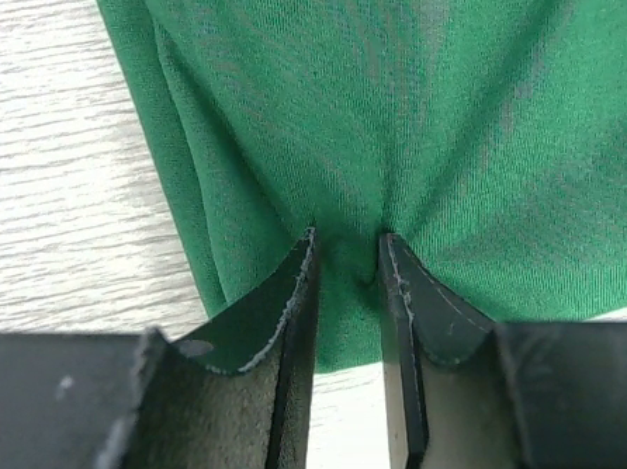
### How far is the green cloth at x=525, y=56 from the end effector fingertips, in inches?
2.7 in

